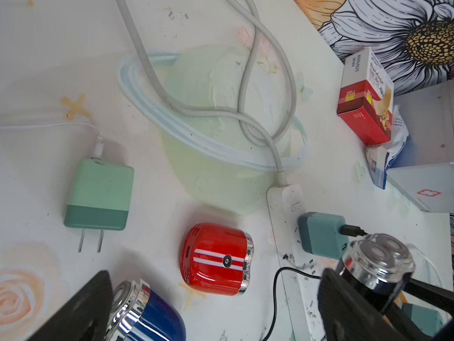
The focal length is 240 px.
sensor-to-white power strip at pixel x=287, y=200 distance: 286 mm
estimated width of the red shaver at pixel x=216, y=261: 66 mm
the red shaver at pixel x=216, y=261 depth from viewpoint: 212 mm
